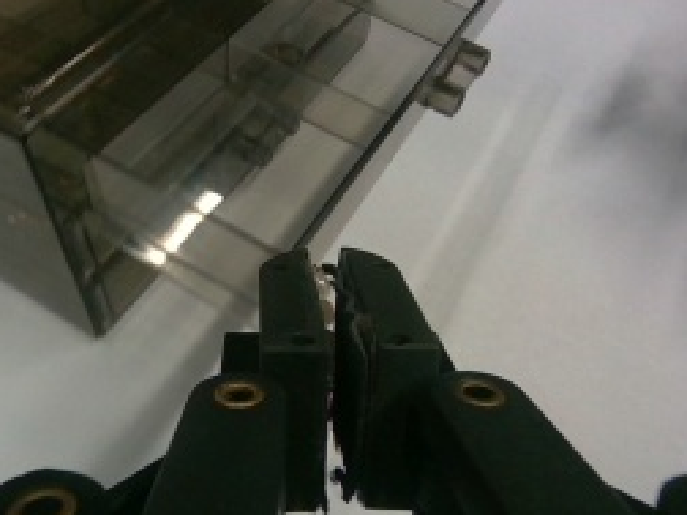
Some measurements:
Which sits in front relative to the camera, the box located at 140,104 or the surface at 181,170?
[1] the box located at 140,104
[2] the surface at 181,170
1
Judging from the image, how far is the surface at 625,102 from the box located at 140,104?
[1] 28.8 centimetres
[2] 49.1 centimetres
1
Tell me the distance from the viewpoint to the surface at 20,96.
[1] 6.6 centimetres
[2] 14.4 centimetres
2
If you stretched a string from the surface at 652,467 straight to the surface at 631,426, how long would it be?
1.6 centimetres
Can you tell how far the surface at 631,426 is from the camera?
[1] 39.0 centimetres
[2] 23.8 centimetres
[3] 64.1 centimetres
2
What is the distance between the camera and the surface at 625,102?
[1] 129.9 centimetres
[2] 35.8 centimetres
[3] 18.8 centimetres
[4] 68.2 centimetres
2
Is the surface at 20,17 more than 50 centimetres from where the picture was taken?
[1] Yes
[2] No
2
